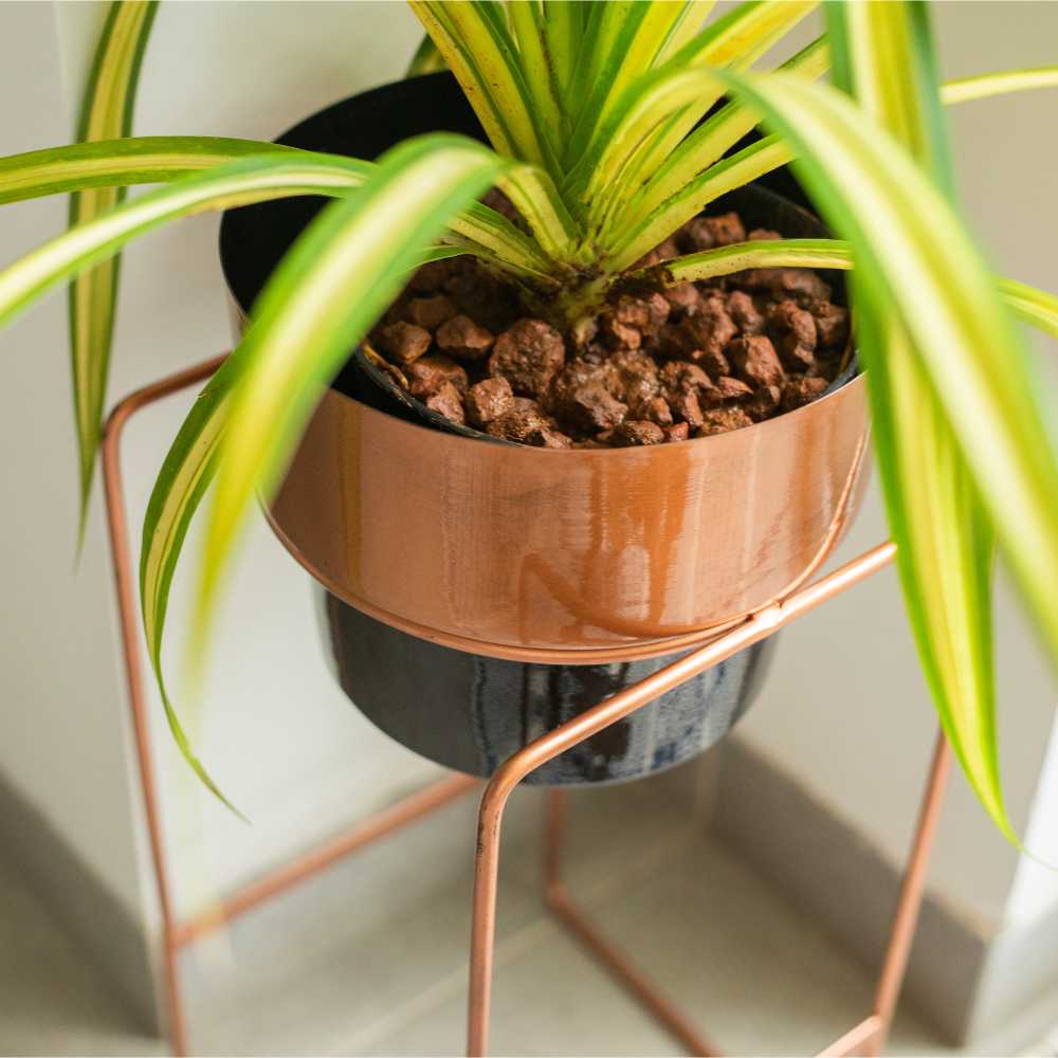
Give me the longest visible dimension of the dark glazed pot rim. (in cm)
Answer: 19.5 centimeters
The glossy copper planter — how wide is it in reality in cm?
Answer: 18.9 centimeters
How wide does the black ceramic pot at column 432, row 672 measure in cm?
Answer: 17.5 centimeters
If you stretched a string from the copper stand leg at column 138, row 675 straight to the black ceramic pot at column 432, row 672, how long would it be in cm?
Answer: 14.0 centimeters
Looking at this photo, what's the depth of the glossy copper planter in cm?
Answer: 54.9 centimeters
